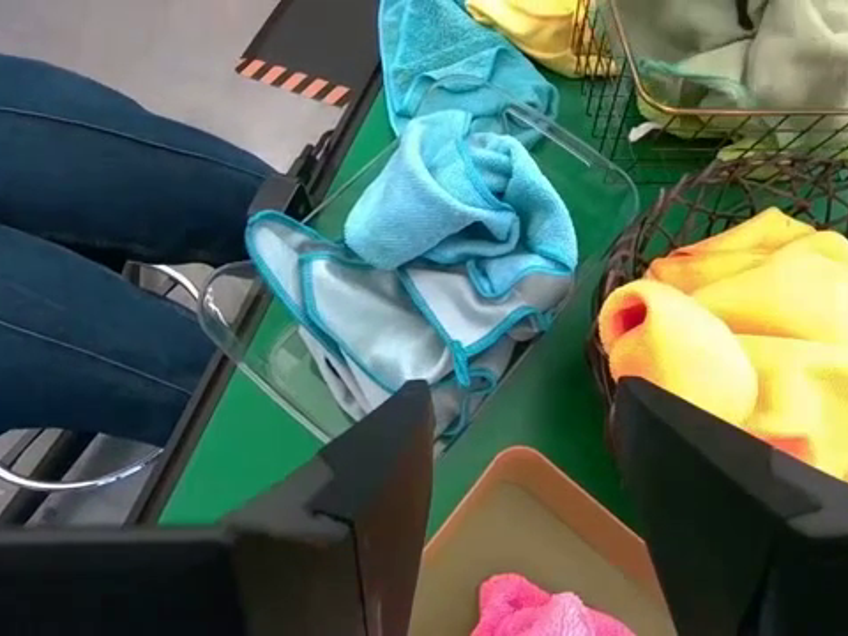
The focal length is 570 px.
Test item: indicate whether the pale green microfiber towel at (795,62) is located left or right of the gripper. right
How far ahead along the tool axis is the pale green microfiber towel from the TCP in inches? Digits only. 13.7
Tell me which way, left or right, the TCP should go for the pink cloth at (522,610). right
how far do I still have to push forward to be even with the pink cloth
Measure in inches. Digits only. 6.5
